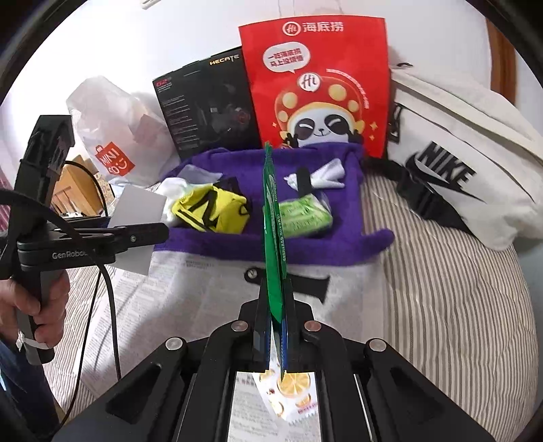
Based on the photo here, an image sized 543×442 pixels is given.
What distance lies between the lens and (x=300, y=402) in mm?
132

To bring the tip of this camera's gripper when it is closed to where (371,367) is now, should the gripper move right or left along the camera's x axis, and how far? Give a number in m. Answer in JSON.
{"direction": "right", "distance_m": 0.032}

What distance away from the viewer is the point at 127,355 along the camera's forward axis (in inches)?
6.72

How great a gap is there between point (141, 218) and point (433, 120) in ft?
1.249

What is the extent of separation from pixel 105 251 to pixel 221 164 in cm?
32.1

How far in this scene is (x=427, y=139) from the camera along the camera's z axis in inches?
8.70

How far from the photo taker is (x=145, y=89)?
37.9 cm

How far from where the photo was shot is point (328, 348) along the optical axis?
0.212ft

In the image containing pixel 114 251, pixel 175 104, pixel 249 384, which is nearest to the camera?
pixel 114 251

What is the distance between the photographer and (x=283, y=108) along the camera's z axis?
1.017ft

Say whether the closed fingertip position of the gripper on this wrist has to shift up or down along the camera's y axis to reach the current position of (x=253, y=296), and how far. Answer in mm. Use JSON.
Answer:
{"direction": "down", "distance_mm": 33}

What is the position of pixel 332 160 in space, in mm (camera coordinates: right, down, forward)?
(94, -118, 325)

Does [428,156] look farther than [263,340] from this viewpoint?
Yes

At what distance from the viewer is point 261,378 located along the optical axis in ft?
0.500

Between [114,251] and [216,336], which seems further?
[114,251]

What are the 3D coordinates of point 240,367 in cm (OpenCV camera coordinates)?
(-1.3, 5.1, 6.6)

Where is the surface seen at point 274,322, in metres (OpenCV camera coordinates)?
(-0.001, 0.043, 0.092)

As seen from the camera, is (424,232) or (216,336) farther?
(424,232)

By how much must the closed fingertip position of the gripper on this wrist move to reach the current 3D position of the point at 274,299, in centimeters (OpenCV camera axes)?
(-0.2, -0.5, -3.6)

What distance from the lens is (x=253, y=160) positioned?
37.5 cm

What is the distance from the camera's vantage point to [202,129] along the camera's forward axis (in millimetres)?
374

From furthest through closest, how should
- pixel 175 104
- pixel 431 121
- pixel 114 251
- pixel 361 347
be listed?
pixel 175 104 → pixel 431 121 → pixel 114 251 → pixel 361 347

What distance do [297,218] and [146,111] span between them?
0.425 meters

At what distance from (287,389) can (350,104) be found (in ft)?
1.232

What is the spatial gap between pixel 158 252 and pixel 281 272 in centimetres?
25.1

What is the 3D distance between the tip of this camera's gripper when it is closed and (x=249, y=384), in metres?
0.105

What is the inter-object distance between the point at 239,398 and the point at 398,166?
0.384 m
